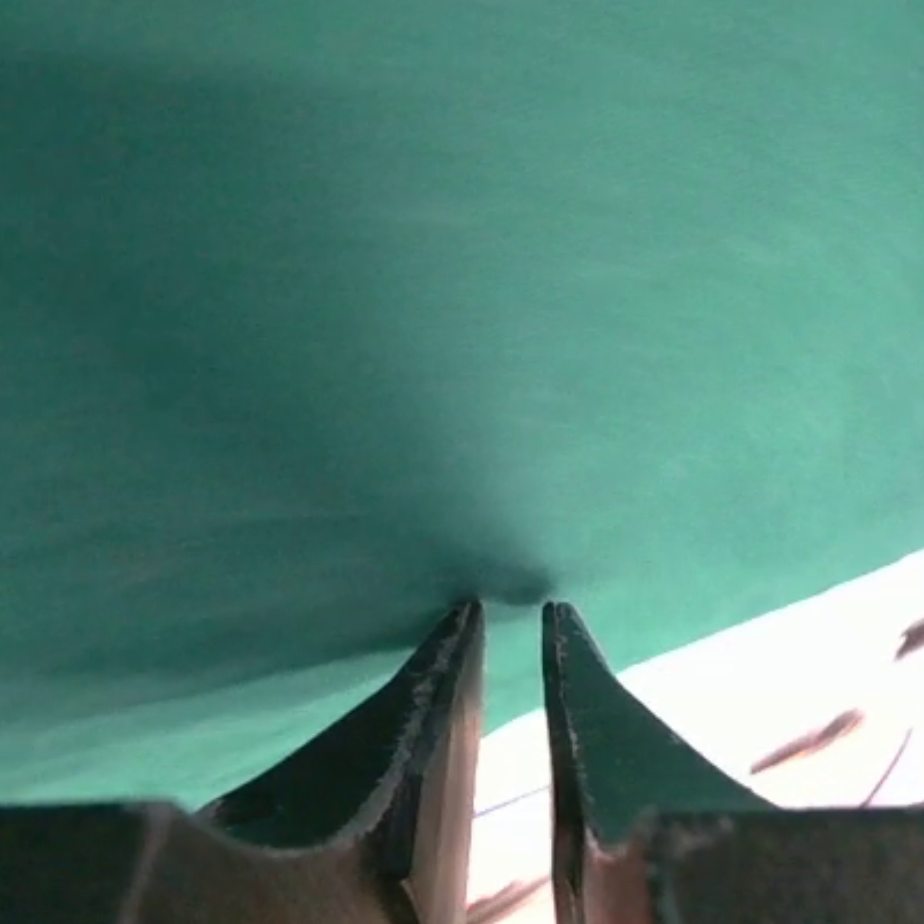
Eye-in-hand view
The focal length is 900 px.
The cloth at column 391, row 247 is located 7.2 cm from the end effector's fingertips.
